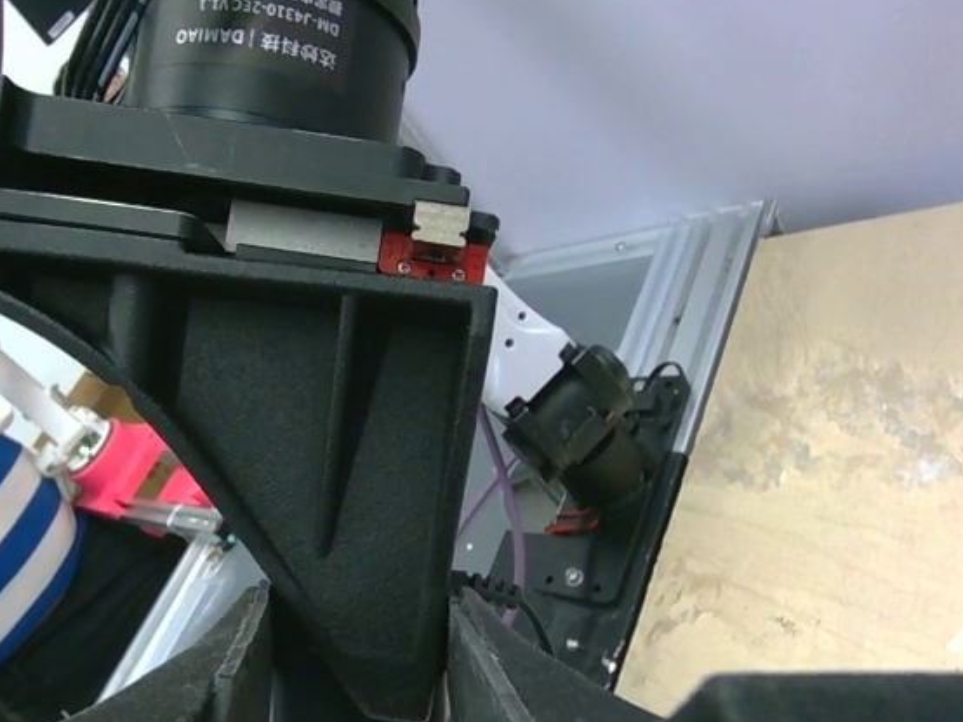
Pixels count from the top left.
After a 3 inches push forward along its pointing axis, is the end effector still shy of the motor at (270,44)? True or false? False.
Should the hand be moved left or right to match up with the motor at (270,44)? Left.
